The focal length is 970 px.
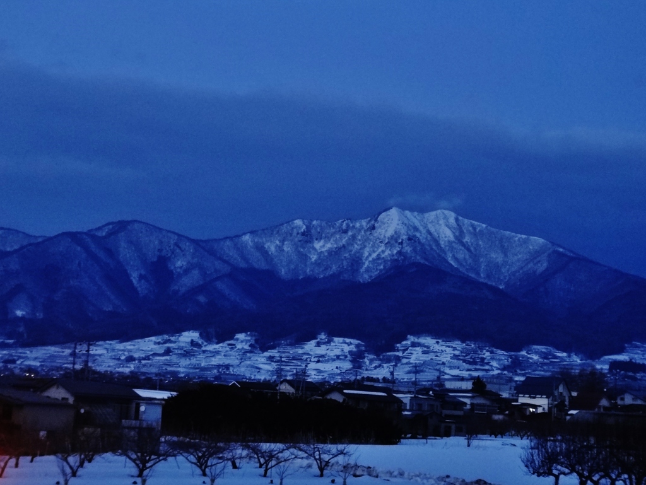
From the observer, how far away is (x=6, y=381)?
7738cm

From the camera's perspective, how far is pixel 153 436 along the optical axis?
37938mm

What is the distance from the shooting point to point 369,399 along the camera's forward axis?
75.5 metres

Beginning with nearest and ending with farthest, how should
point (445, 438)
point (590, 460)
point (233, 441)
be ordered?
point (590, 460) < point (233, 441) < point (445, 438)

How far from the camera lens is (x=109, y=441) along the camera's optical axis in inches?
1751

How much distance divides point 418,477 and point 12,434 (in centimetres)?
1968

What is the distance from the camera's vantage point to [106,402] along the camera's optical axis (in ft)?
181

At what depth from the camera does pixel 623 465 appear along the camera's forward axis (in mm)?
28906

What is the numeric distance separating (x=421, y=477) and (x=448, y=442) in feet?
86.1

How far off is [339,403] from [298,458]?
65.4ft

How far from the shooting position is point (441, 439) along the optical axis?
6919 cm

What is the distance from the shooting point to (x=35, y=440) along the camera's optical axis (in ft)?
141

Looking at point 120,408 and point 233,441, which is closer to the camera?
point 233,441

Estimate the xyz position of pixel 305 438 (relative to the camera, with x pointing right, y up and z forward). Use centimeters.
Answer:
(-96, -1090, 5378)

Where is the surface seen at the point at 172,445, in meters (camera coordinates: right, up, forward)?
(-6.34, -8.56, 40.78)

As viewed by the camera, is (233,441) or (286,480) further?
(233,441)

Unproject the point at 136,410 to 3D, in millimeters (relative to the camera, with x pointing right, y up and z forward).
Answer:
(-10872, -9787, 56438)

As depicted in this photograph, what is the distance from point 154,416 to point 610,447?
108ft

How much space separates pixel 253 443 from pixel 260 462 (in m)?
7.14

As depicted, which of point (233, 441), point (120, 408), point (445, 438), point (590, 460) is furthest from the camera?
point (445, 438)

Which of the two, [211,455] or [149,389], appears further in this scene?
[149,389]

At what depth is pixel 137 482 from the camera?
107 ft

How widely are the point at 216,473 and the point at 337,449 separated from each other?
366 inches
